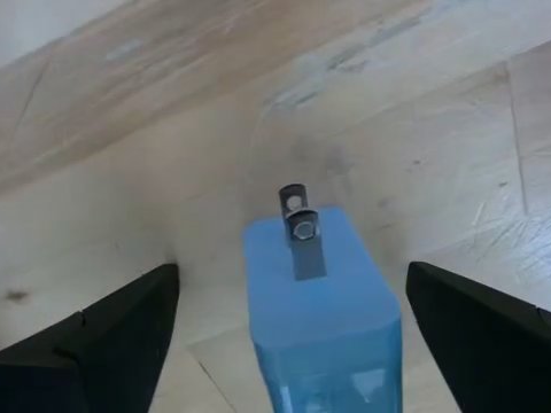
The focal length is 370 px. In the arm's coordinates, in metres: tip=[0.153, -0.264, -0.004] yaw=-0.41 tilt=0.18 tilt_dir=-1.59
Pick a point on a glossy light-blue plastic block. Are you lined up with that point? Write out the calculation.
Glossy light-blue plastic block: at (323, 301)
Spot straight below the gripper: (290, 275)
Offset right in the picture ≈ 0.003 m
Offset up in the picture ≈ 0.014 m (measured in the arm's xy plane; from this camera angle, the point appears below the landing spot)
Picture right, in the arm's axes = (cos(yaw), sin(yaw)) = (cos(-0.41), sin(-0.41)) = (0.917, -0.399)
Picture up, in the arm's axes = (-sin(yaw), cos(yaw)) = (0.399, 0.917)
Move = offset right × picture right + offset up × picture up = 0.003 × (0.917, -0.399) + 0.014 × (0.399, 0.917) = (0.008, 0.012) m
New position = tip + move = (0.153, -0.264) + (0.008, 0.012) = (0.161, -0.252) m
Length of the move = √(0.008² + 0.012²) = 0.014 m
Lined up (within 0.02 m)? 0.014 < 0.02, so yes
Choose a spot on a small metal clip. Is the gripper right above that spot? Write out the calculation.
Small metal clip: at (302, 234)
Spot straight below the gripper: (290, 275)
Offset right in the picture ≈ -0.001 m
Offset up in the picture ≈ 0.022 m
Picture right, in the arm's axes = (cos(yaw), sin(yaw)) = (cos(-0.41), sin(-0.41)) = (0.917, -0.399)
Picture up, in the arm's axes = (-sin(yaw), cos(yaw)) = (0.399, 0.917)
Move = offset right × picture right + offset up × picture up = -0.001 × (0.917, -0.399) + 0.022 × (0.399, 0.917) = (0.008, 0.021) m
New position = tip + move = (0.153, -0.264) + (0.008, 0.021) = (0.161, -0.243) m
Length of the move = √(0.008² + 0.021²) = 0.022 m
Lined up (within 0.02 m)? 0.022 ≥ 0.02, so no
